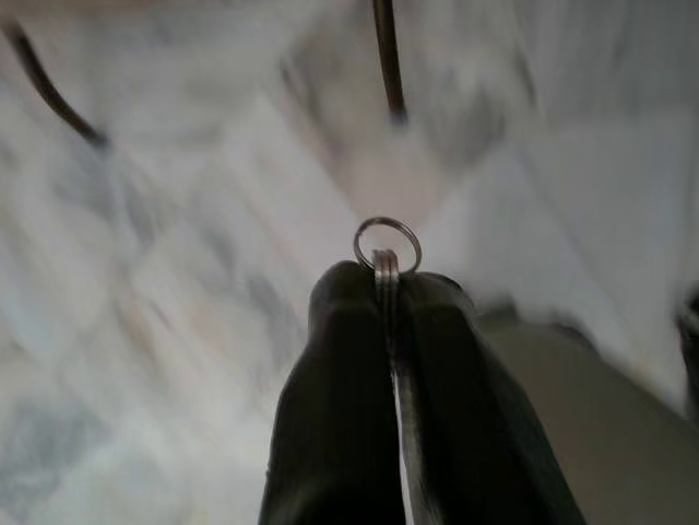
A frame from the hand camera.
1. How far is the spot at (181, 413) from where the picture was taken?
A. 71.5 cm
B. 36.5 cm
A
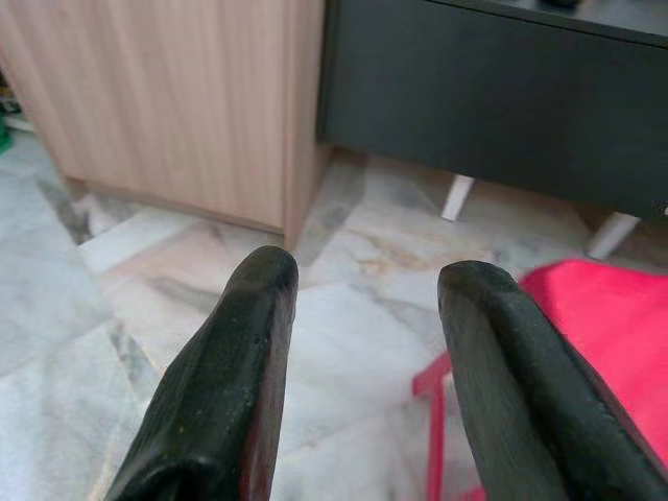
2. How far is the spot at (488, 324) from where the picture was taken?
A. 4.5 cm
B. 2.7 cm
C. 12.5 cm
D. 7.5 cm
D
